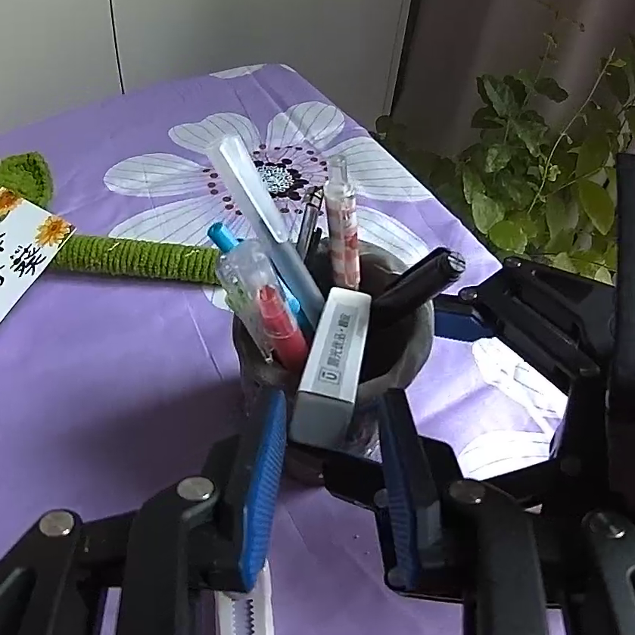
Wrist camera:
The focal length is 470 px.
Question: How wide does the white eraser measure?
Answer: Best guess: 16 mm.

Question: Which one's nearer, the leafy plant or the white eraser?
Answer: The closer one is the white eraser.

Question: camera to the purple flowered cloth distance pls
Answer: It's about 218 mm away.

